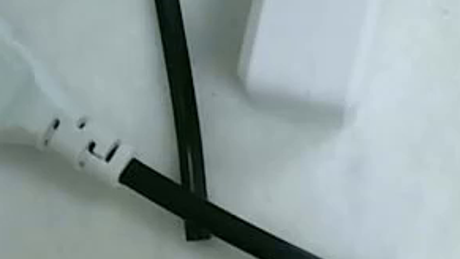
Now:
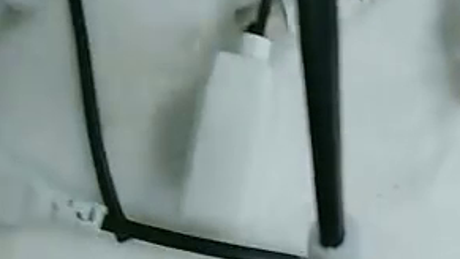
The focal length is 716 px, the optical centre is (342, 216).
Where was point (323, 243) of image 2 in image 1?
moved
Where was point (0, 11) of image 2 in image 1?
out of view
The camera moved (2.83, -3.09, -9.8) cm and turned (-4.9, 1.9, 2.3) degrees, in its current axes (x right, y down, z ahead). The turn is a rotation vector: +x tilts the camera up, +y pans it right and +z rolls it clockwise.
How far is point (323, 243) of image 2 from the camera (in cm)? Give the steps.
Match in image 1: it moved, so can't triangulate
Depth: about 11.2 cm
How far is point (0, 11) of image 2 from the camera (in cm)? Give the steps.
Match in image 1: out of view, so can't triangulate
Depth: about 22.6 cm
